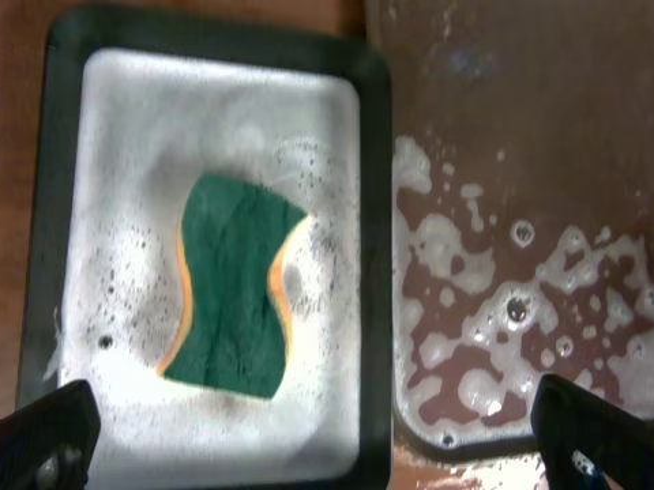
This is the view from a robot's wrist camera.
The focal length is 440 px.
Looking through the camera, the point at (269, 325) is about 9.6 inches away.
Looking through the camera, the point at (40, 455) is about 3.0 inches away.
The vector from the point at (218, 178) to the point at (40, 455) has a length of 7.2 inches.
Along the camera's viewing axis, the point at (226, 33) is 10.3 inches out.
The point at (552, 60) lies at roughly 13.8 inches from the camera.
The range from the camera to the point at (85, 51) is 10.2 inches.
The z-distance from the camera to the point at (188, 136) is 10.8 inches.
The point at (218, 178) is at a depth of 9.6 inches.
